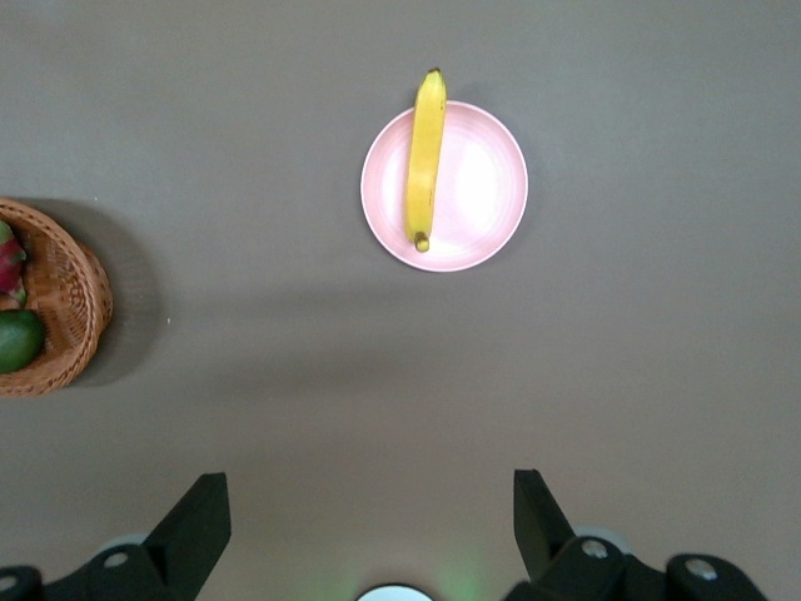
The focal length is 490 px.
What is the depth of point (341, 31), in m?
0.568
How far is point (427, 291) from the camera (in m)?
0.619
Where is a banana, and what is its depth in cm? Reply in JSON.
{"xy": [429, 105], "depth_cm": 52.8}
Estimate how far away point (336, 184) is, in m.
0.600
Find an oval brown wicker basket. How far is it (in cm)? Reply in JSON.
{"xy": [65, 281], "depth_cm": 61.5}
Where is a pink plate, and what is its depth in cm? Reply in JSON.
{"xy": [482, 178], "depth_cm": 58.1}
